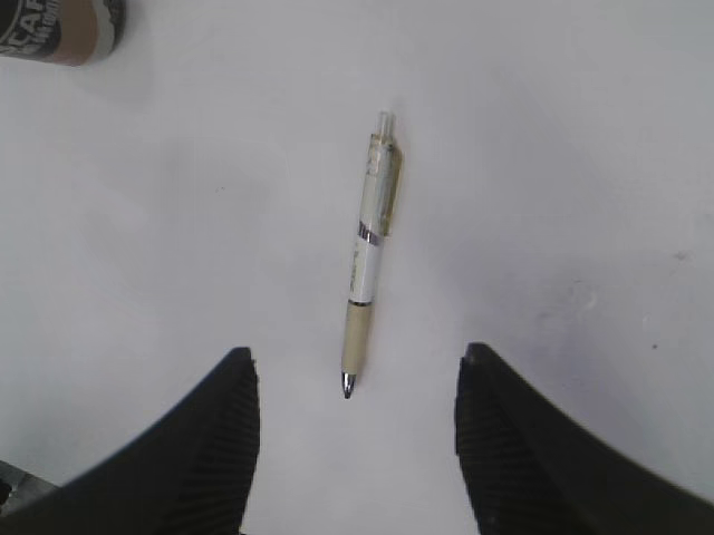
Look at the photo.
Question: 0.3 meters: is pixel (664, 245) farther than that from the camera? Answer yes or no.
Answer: no

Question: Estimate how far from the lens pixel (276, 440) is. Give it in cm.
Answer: 31.2

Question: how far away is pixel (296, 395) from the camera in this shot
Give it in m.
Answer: 0.302

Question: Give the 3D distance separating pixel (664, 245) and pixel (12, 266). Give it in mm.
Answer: 358

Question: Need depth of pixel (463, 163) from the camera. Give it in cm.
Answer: 25.3

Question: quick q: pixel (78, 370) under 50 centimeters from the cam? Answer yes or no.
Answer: yes

